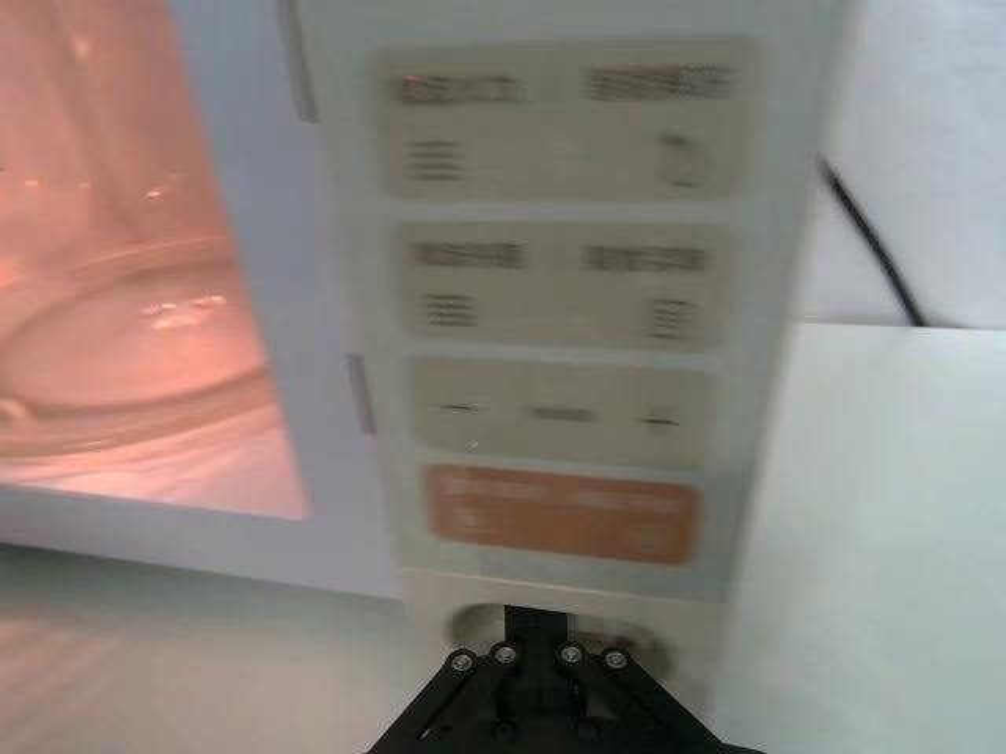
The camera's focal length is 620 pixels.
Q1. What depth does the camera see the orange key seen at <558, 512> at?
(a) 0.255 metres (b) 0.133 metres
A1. (b) 0.133 metres

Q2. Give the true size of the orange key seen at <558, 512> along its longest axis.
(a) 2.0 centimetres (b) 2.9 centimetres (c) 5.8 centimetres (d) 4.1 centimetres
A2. (c) 5.8 centimetres

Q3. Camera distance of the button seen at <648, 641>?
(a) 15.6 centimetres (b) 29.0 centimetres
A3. (a) 15.6 centimetres

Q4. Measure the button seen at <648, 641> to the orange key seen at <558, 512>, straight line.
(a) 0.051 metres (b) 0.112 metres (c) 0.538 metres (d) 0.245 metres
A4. (a) 0.051 metres

